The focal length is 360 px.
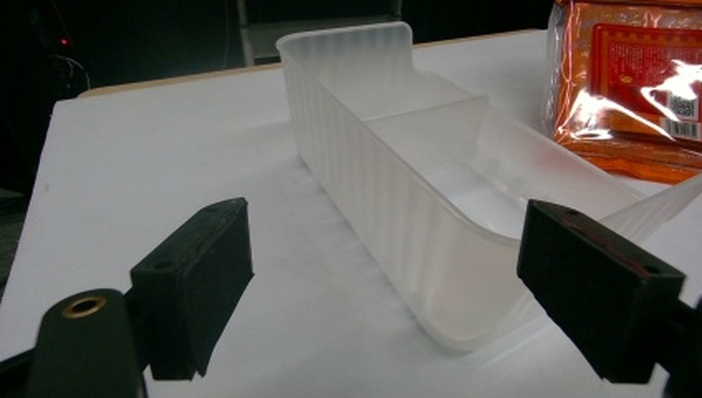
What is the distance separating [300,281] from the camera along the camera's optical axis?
21.2 centimetres

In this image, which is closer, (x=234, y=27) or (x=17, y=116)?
(x=17, y=116)

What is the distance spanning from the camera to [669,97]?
0.987 ft

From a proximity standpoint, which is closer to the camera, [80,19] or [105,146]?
[105,146]

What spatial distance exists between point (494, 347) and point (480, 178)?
0.471ft

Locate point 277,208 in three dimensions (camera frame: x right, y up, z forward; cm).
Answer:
(-5.3, -0.6, 25.9)

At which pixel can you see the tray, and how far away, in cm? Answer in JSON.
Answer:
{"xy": [398, 199], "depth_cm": 15.9}

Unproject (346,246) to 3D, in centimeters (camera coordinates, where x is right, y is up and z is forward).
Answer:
(-0.3, -3.0, 23.3)

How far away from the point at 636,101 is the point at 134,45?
1726 millimetres

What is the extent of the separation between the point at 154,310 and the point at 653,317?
85mm

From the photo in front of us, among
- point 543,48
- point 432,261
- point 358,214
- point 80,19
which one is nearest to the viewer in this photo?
point 432,261

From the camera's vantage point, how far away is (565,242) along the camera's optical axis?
7.7 centimetres

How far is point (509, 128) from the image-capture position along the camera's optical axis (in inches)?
10.33

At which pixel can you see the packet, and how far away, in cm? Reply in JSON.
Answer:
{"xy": [629, 92], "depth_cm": 30.9}

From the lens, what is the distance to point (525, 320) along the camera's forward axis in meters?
0.19

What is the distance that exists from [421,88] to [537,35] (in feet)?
1.40

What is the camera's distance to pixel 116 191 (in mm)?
266

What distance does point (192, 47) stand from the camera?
59.14 inches

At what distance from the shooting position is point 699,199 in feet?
0.93
